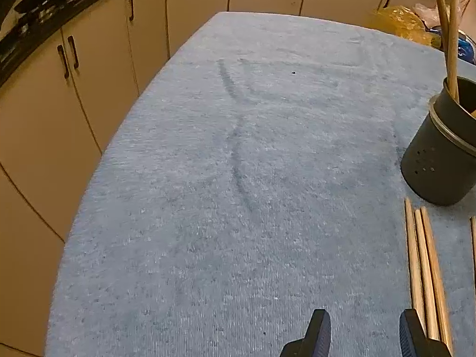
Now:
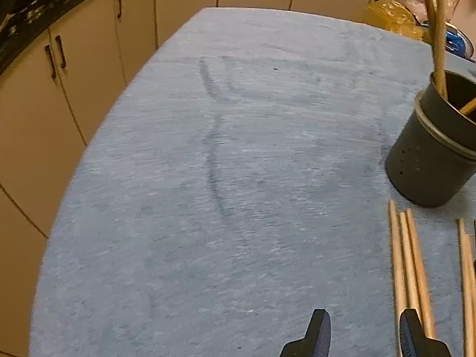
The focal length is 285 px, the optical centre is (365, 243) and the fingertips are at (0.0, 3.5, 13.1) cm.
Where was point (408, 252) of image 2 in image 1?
[423, 247]
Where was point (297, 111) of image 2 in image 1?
[315, 112]
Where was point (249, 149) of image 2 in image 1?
[271, 147]
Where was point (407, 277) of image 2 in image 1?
[422, 270]
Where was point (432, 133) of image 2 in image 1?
[446, 135]
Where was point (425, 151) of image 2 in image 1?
[439, 153]
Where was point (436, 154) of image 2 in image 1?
[449, 155]
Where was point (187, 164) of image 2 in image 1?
[211, 160]
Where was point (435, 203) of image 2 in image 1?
[448, 201]
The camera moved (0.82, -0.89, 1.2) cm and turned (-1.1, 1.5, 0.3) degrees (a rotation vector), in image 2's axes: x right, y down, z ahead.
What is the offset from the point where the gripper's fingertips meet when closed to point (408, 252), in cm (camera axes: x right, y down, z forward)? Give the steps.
Match in image 1: (423, 247)
Lens distortion: small
With the camera's turn undone = (423, 247) rotated by (1.1, -1.5, -0.3) degrees = (415, 241)
Shift in y = 241 − 252 = -11 px
Pixels from centre = 241 − 243 = -2 px
Depth = (focal length × move down − pixels from centre × move ahead) ÷ shift = (285 × (-0.89) − (-2) × 1.2) ÷ (-11) = (-253.65 − (-2.4)) ÷ (-11) = -251.25 ÷ (-11) = 22.8 cm
Right of the camera = (x − centre x) × depth ÷ focal length = (408 − 365) × 22.8 ÷ 285 = 3.4 cm
Down from the camera = (y − centre y) × depth ÷ focal length = (252 − 243) × 22.8 ÷ 285 = 0.7 cm
Offset = (right, down, depth) − fingertips = (3.4, 0.7, 22.8) − (0.0, 3.5, 13.1) = (3.4, -2.8, 9.7) cm
Between the fingers? no
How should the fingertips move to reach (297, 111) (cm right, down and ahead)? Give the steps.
Match in image 1: (315, 112)
Lens distortion: too large to triangulate
Depth by eye ≈ 25.7 cm
Right of the camera ≈ -6.8 cm
Down from the camera ≈ -13.3 cm
Offset = (right, down, depth) − fingertips = (-6.8, -13.3, 25.7) − (0.0, 3.5, 13.1) = (-6.8, -16.8, 12.6) cm
Between the fingers? no
